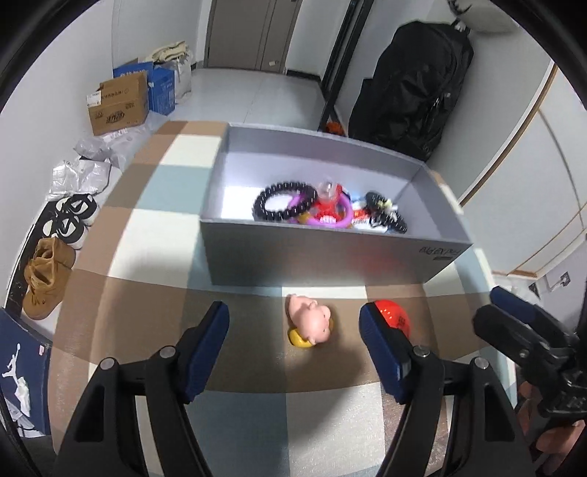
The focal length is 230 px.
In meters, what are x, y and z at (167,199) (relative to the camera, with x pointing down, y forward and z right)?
(-0.043, 0.166, -0.106)

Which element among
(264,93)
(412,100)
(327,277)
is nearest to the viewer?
(327,277)

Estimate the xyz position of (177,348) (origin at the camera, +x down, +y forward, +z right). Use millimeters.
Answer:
(37, 72, -44)

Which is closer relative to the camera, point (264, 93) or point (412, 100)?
point (412, 100)

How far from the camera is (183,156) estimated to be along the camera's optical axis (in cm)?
19.9

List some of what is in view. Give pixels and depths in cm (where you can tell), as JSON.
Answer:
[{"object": "pink pig charm", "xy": [310, 323], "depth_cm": 11.8}, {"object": "black bead bracelet", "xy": [283, 202]}, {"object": "black bag", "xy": [415, 77], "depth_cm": 29.8}, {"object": "grey open box", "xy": [294, 257], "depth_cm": 11.9}, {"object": "purple ring", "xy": [330, 220]}]

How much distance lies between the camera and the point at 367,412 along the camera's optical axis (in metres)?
0.110

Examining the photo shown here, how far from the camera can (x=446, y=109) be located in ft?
1.069

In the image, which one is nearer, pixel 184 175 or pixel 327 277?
pixel 327 277

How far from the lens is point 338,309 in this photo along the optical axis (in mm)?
149

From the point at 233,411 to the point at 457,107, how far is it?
62.9 cm

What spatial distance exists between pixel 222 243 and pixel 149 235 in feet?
0.279

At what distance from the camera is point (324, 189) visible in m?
0.170

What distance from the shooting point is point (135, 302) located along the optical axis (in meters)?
0.116

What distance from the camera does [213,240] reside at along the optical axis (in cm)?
10.0

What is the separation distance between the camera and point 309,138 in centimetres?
15.7

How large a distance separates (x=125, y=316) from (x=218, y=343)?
7.4 centimetres

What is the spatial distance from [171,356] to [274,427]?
0.076m
